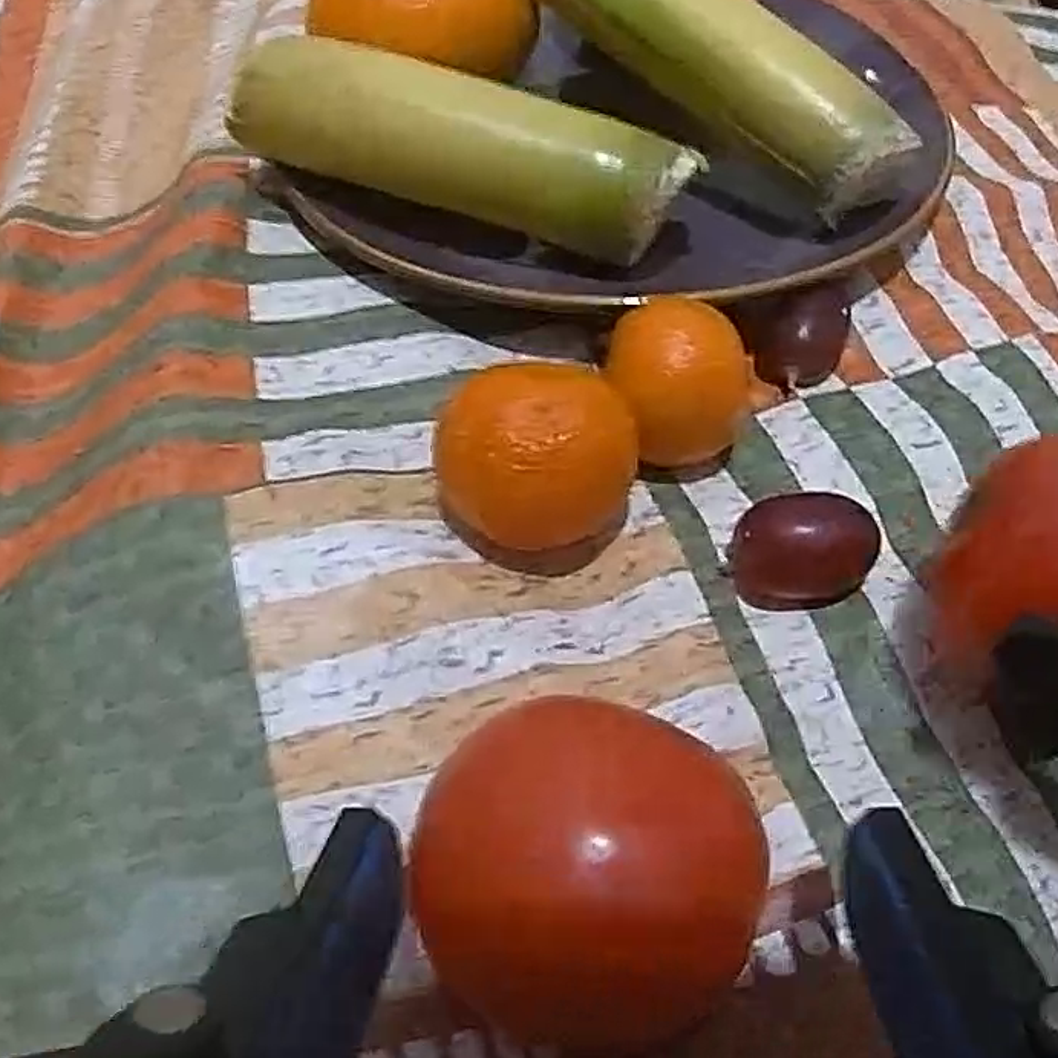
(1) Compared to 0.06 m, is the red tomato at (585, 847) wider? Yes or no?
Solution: no
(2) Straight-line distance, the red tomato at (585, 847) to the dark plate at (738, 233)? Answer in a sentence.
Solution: The distance of the red tomato at (585, 847) from the dark plate at (738, 233) is about 0.170 m.
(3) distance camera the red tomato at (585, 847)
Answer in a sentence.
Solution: The range from the camera to the red tomato at (585, 847) is 0.105 m.
